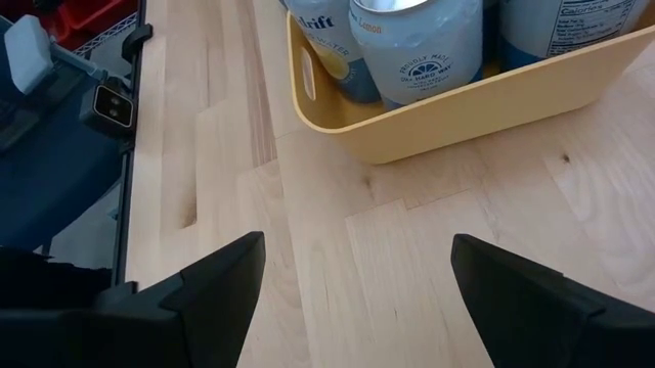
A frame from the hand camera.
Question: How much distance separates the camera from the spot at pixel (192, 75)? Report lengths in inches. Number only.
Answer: 15.8

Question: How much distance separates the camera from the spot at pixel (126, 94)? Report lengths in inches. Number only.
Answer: 16.8

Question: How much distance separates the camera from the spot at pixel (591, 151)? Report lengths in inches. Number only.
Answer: 8.1

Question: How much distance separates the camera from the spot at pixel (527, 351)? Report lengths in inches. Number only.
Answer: 2.9

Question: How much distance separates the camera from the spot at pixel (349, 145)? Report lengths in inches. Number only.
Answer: 8.3

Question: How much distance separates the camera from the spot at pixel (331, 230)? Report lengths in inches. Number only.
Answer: 10.1

